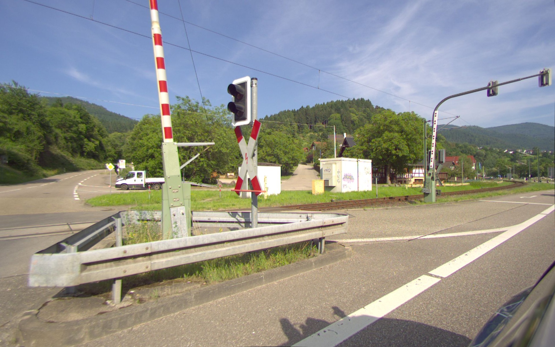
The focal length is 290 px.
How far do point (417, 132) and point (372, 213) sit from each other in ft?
120

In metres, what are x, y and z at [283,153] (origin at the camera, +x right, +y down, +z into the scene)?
(2.25, -3.68, 65.97)

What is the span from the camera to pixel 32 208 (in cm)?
1410

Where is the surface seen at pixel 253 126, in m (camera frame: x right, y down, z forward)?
(-0.35, -0.72, 4.94)

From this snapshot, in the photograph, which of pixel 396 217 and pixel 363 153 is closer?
pixel 396 217

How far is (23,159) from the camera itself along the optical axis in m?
50.9

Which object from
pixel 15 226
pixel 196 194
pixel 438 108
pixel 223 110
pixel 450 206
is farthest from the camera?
pixel 223 110

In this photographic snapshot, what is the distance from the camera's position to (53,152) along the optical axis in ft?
255

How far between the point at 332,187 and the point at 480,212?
1453cm

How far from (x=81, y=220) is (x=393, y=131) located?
147ft

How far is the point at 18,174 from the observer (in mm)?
47752

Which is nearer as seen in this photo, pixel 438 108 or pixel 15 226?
pixel 15 226

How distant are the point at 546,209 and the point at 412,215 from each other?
7.38 meters

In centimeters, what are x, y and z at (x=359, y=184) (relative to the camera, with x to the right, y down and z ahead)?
(787, 128, 2633)

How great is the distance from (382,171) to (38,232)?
180 feet

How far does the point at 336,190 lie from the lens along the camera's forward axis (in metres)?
25.3

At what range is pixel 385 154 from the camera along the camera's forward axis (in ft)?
147

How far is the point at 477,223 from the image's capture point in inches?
340

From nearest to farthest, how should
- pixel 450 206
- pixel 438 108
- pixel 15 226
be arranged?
pixel 15 226, pixel 450 206, pixel 438 108

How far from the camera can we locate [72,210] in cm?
1328

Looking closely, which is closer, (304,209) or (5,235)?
(5,235)

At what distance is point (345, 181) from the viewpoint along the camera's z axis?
25043 mm

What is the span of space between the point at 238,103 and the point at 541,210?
14.4 meters
